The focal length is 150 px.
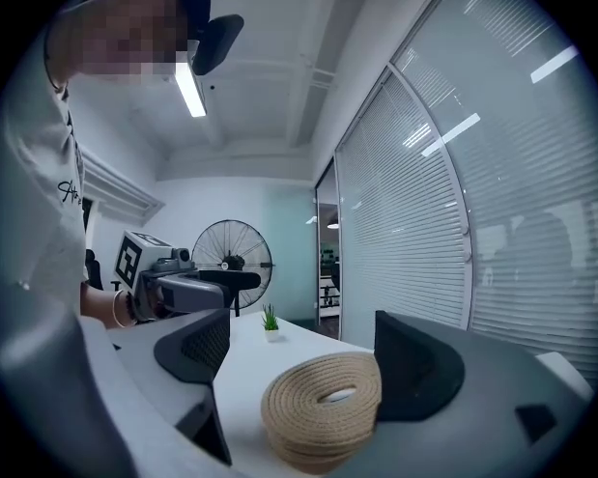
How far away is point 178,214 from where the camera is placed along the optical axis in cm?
207.7

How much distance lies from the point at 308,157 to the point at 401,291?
2.77 m

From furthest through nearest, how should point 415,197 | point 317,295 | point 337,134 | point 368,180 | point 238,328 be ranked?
point 317,295, point 337,134, point 368,180, point 415,197, point 238,328

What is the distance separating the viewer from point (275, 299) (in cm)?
214.2

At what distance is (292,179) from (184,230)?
2.05m

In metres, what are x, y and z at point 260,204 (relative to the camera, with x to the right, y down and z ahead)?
(-0.631, -0.569, 2.318)

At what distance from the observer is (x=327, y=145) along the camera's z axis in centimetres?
176.8

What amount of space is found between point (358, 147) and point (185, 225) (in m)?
2.66

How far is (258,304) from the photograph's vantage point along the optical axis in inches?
82.15

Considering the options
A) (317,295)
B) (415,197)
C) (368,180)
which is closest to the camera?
(415,197)

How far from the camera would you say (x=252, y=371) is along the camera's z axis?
290 mm

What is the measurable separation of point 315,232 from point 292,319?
1.46m

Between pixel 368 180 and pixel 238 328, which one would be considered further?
pixel 368 180

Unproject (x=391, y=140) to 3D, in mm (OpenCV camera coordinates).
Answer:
(577, -619, 723)

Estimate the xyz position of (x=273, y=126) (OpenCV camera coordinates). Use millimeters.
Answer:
(-471, -2090, 2328)

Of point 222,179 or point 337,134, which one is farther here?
point 222,179

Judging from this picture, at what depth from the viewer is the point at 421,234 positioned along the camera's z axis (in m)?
0.58

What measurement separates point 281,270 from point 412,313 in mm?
1842

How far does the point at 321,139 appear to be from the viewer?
6.696 ft

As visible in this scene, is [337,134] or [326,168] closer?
[337,134]

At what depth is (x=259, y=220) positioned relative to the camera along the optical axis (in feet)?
7.45

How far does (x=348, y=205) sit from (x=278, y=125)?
219.5 cm

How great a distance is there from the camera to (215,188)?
7.381 feet
